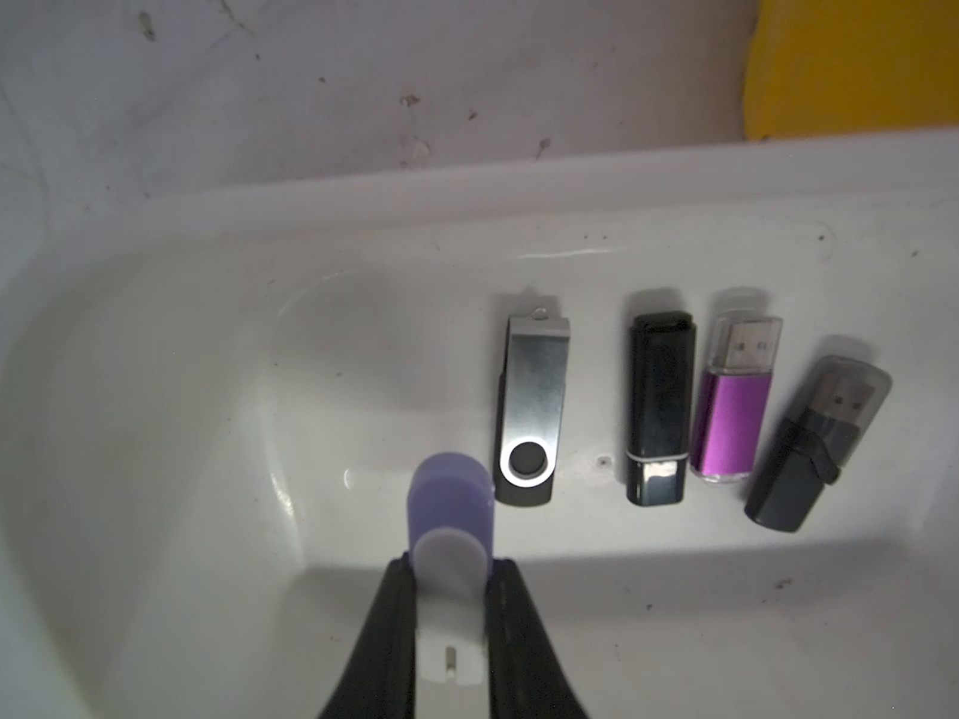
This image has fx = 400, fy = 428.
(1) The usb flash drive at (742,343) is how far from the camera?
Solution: Somewhere near 11.3 centimeters.
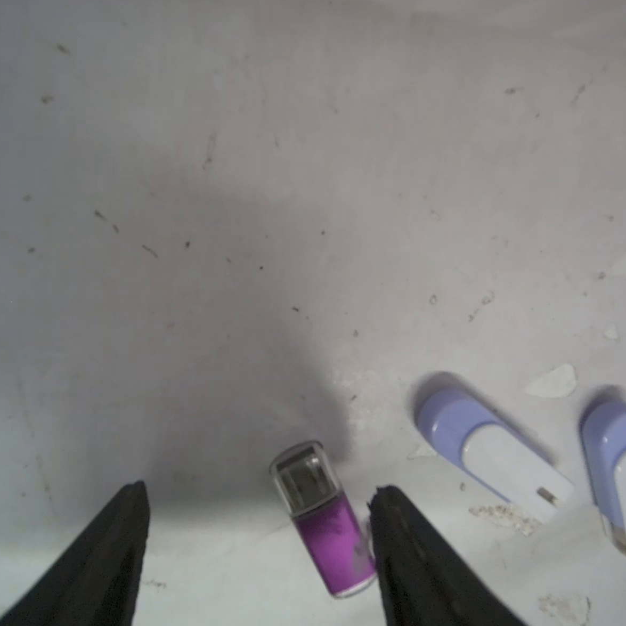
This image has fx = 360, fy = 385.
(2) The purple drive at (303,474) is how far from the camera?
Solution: Somewhere near 10.2 centimeters.
